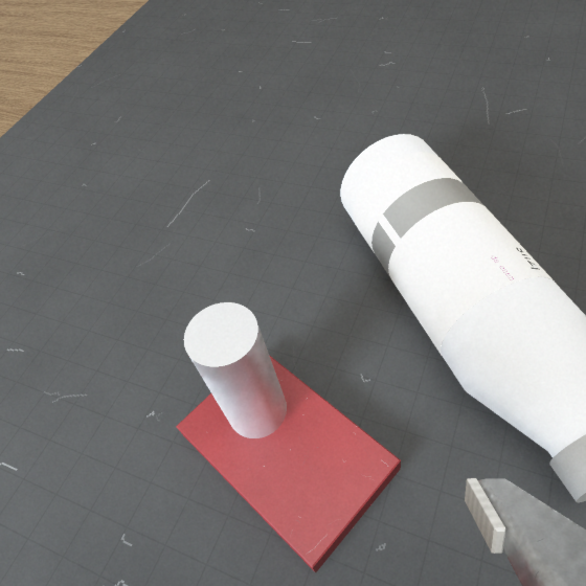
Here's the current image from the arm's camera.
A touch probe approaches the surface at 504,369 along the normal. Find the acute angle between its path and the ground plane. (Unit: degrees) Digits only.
39
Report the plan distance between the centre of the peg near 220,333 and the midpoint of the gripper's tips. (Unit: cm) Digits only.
5.6
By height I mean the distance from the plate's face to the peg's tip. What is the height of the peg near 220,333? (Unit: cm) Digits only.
5.8
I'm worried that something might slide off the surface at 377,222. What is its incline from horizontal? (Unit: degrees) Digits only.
62
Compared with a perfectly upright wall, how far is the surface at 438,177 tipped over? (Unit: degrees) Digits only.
72
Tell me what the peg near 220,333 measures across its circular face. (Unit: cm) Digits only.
2.4
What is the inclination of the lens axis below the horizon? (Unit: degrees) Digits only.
52
